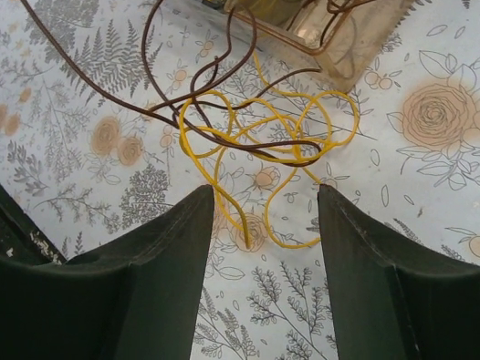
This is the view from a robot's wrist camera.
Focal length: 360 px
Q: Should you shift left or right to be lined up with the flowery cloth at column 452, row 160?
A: The answer is right.
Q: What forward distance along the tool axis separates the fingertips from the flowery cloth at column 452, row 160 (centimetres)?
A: 4.4 centimetres forward.
